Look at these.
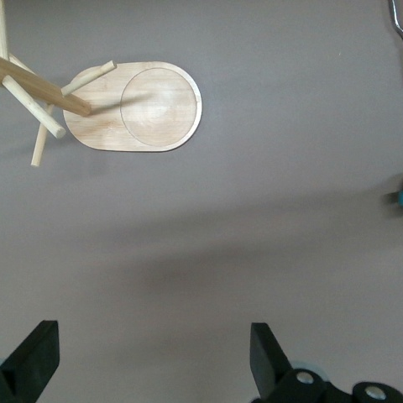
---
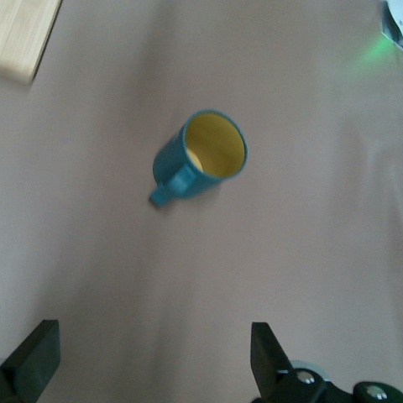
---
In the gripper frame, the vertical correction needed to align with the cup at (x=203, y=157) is 100 mm up.
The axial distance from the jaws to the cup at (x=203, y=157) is 259 mm.
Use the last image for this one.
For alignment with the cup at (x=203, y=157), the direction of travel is right.
